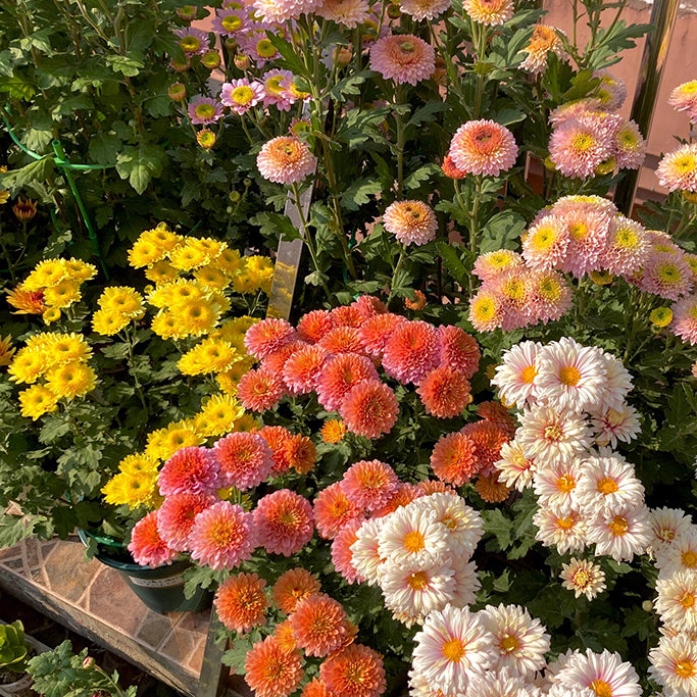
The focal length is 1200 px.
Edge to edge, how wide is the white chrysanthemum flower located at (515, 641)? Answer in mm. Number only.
62
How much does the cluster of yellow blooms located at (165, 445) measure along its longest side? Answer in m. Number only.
0.156
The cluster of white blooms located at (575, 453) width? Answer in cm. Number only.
11.9
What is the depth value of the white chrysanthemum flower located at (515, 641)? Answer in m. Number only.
0.940
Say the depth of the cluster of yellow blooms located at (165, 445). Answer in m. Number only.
1.142
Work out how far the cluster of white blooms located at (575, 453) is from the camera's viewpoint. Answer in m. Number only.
0.987
